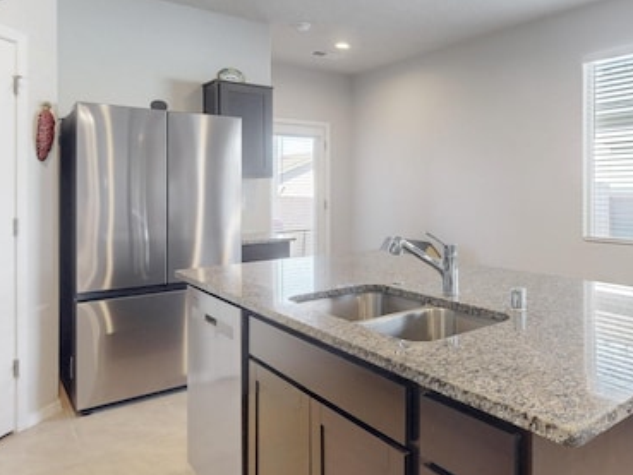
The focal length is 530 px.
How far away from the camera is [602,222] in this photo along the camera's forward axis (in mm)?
3874

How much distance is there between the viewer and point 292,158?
606 centimetres

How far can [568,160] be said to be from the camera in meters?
4.02

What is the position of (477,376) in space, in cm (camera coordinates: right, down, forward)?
(33, 28, 105)

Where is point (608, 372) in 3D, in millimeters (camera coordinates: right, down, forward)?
(599, 277, 1048)

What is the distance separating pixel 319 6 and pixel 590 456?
377 cm

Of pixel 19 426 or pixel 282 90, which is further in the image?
pixel 282 90

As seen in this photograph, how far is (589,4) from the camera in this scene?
3.74m

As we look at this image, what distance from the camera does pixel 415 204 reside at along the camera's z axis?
5610mm

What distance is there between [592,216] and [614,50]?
1.27 meters

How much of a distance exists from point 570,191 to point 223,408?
10.6 ft

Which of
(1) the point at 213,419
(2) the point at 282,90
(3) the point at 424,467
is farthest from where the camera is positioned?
(2) the point at 282,90

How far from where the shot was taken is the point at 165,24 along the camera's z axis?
13.4 ft

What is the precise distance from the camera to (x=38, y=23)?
2.99m

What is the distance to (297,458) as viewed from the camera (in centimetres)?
166

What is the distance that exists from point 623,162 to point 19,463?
13.6ft

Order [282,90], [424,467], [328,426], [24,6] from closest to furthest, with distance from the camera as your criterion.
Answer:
1. [424,467]
2. [328,426]
3. [24,6]
4. [282,90]

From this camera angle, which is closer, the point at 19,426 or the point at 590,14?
the point at 19,426

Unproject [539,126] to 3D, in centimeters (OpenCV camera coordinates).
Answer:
(189, -94, 422)

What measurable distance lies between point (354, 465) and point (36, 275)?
8.00 ft

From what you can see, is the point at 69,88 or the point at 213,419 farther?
the point at 69,88

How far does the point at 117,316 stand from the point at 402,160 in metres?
3.53

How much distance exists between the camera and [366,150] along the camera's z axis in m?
6.29
